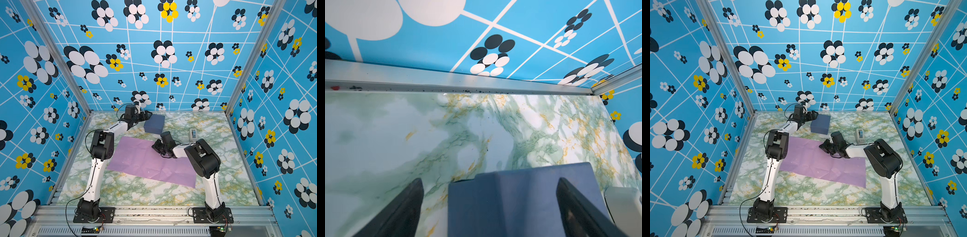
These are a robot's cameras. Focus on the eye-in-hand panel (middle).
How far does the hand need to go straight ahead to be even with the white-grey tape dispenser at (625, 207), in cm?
approximately 10.2 centimeters
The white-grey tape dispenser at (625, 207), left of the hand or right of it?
right
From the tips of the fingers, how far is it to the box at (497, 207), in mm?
approximately 12 millimeters
